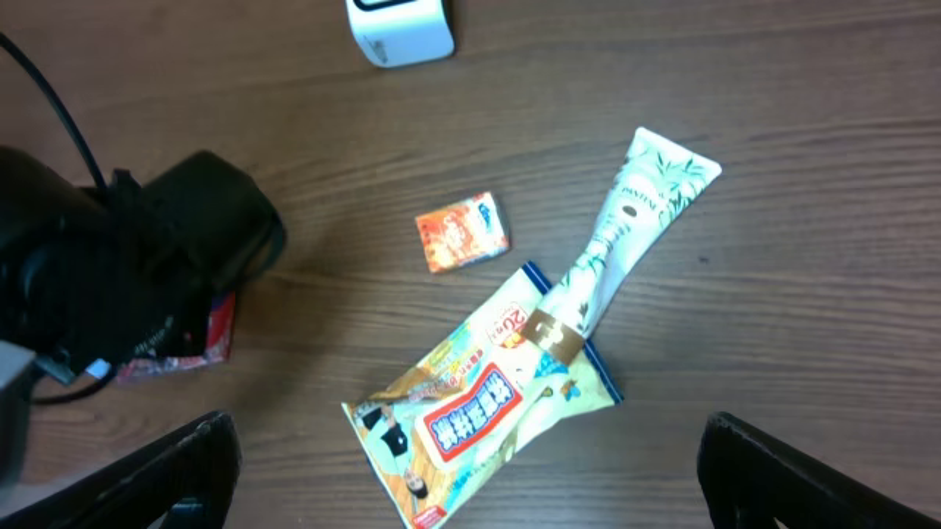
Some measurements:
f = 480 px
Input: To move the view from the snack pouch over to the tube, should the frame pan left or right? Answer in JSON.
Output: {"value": "right"}
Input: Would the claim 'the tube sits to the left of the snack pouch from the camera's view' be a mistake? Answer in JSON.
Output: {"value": "yes"}
